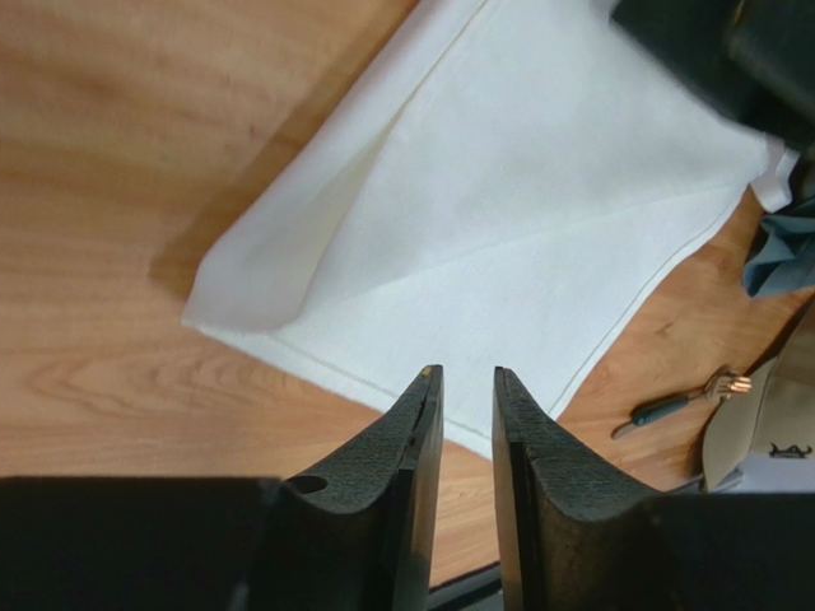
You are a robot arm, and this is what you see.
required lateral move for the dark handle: right
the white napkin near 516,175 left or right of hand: right
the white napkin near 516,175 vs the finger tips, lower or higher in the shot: higher
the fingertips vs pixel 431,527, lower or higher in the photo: higher
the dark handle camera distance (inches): 18.2
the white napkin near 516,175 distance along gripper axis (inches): 4.4
